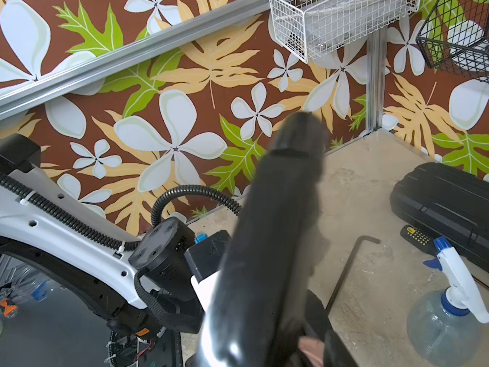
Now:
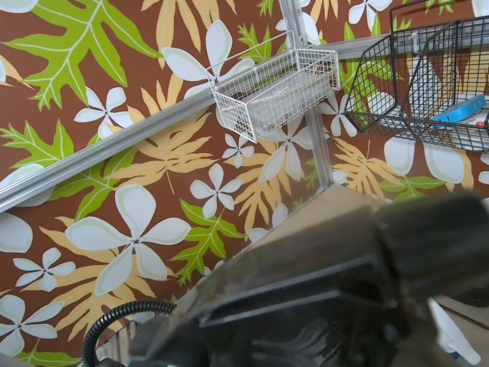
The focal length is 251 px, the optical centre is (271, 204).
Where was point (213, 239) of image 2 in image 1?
[246, 162]
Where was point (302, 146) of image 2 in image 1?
[355, 79]
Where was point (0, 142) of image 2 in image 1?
[56, 22]
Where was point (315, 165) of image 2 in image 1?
[365, 104]
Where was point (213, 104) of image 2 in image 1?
[266, 10]
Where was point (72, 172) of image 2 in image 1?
[121, 66]
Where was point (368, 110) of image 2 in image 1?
[446, 40]
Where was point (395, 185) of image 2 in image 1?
[451, 141]
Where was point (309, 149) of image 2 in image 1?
[362, 83]
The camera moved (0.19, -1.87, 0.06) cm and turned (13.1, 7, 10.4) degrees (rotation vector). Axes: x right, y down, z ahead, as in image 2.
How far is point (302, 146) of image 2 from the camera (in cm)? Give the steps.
Match in image 1: (355, 79)
Lens distortion: small, but non-square pixels can throw off triangulation
Depth: about 82.1 cm
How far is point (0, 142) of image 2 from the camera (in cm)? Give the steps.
Match in image 1: (56, 22)
Lens distortion: small, but non-square pixels can throw off triangulation
Depth: about 43.2 cm
